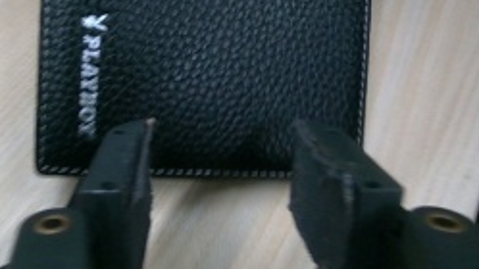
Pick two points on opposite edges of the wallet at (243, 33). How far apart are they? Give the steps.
True span ~ 10.5 cm
Edges: (42, 29), (369, 37)
Span in pixels = sqrt((369 - 42)**2 + (37 - 29)**2) = 327 px
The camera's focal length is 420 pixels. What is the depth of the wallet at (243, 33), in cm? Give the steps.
Depth = focal length * true span / span in pixels = 420 * 10.5 / 327 = 13.5 cm
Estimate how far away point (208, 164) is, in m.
0.13
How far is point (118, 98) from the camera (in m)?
0.12
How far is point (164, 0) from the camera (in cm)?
12.9
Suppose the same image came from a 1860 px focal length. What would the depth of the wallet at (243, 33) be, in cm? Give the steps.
Depth = focal length * true span / span in pixels = 1860 * 10.5 / 327 = 59.7 cm
